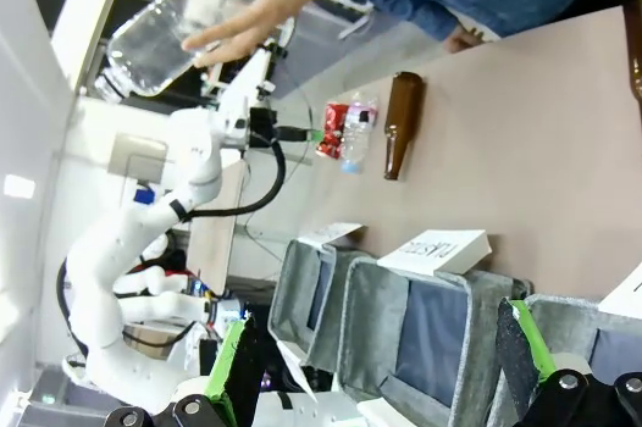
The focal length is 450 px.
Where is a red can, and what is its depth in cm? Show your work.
Position in the image: (328, 148)
Edge pixels: (327, 157), (337, 104)
Apparent size = √((337 - 327)² + (157 - 104)²) = 54 px
Physical size ≈ 12.7 cm
Depth = focal length · physical size / apparent size = 450 · 12.7 / 54 = 105.8 cm
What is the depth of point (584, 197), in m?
0.456
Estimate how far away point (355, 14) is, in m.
3.194
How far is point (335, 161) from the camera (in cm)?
104.6
